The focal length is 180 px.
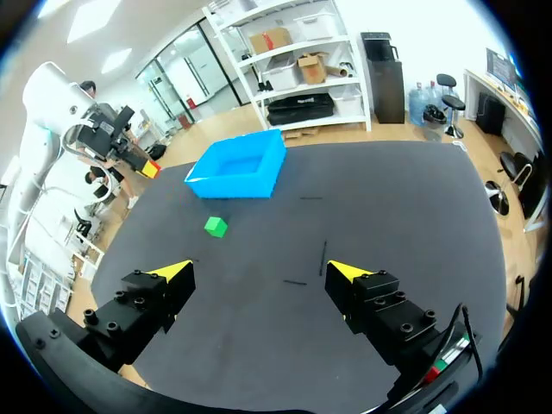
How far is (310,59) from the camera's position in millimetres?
1132

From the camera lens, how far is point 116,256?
480 millimetres

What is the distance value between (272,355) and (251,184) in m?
0.308

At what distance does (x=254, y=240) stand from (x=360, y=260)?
19.0cm

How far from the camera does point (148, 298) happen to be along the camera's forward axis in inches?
2.37

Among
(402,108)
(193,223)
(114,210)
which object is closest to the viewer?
(193,223)

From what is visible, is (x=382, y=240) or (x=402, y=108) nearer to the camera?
(x=382, y=240)

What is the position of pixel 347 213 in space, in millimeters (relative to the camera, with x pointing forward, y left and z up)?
(293, -140, -22)

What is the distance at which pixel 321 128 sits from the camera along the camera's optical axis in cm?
182.9

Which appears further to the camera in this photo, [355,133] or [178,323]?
[355,133]

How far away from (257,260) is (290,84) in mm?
1625

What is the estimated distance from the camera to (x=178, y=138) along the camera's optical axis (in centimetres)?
371.9

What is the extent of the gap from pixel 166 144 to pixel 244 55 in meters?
2.753

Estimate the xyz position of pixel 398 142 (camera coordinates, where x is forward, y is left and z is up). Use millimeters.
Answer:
(347, -325, 144)

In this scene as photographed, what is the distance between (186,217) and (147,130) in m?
4.400

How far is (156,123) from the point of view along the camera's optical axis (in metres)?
3.829

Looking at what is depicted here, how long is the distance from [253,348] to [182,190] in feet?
1.665

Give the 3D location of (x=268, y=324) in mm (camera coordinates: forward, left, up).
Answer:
(220, -4, -179)

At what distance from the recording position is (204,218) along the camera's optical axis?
42.5 cm

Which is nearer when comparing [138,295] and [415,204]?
[138,295]

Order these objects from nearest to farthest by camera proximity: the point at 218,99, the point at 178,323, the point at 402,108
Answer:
the point at 178,323 → the point at 402,108 → the point at 218,99

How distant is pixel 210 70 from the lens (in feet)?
9.925

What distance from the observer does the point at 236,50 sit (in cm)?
249.7
